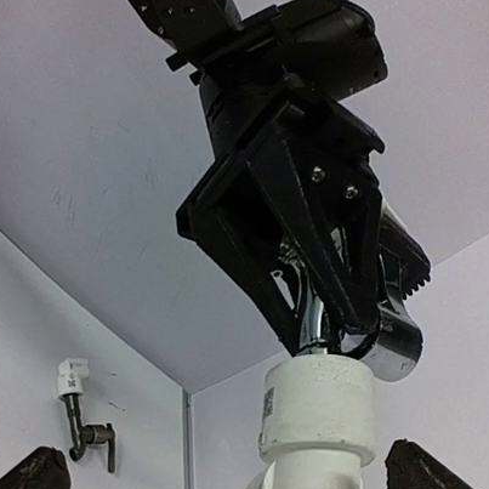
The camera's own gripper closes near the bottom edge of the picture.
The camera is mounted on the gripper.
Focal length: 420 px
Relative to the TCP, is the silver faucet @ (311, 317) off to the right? Yes.
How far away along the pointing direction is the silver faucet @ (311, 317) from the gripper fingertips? 6.3 centimeters.
